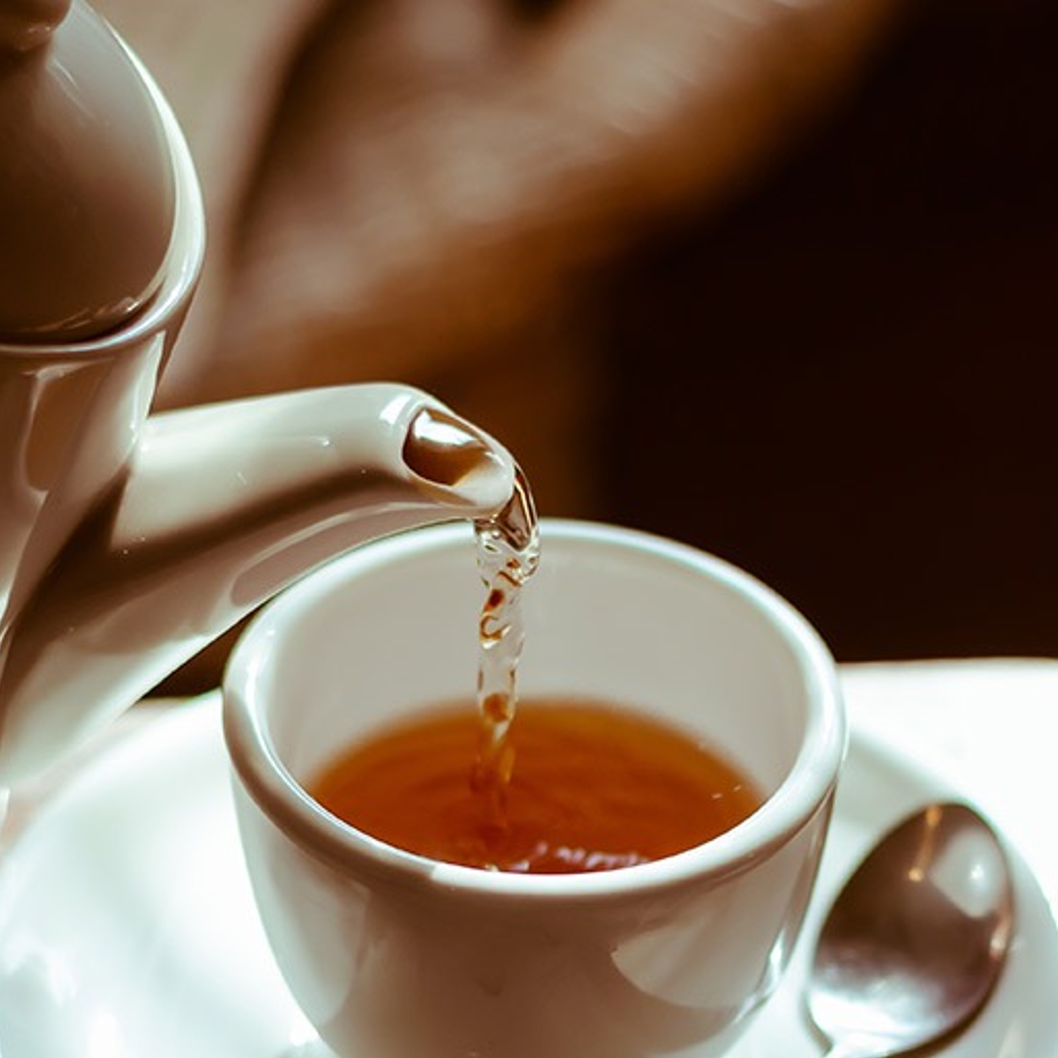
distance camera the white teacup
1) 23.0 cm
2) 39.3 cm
2
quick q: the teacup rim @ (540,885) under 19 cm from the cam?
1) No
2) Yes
1
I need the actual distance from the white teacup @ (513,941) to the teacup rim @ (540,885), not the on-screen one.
0.8 cm
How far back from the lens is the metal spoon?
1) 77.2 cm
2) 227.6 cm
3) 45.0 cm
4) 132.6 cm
3
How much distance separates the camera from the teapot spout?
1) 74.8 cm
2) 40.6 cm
2
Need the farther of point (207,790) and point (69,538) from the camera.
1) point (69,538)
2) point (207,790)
2
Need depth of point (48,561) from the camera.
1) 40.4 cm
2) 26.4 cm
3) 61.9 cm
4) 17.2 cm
1
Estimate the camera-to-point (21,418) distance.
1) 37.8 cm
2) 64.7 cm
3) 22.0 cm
1
